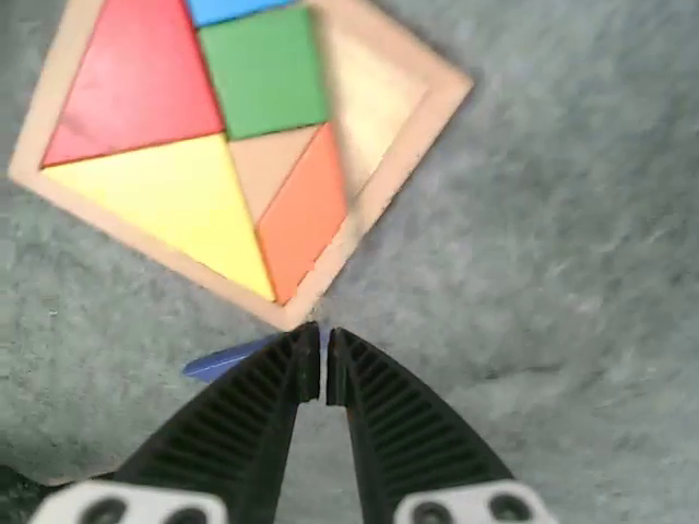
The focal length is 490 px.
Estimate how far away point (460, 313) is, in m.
0.21
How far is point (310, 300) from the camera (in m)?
0.20
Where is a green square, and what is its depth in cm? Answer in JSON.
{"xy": [263, 59], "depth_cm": 16.4}
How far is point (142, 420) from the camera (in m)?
0.24
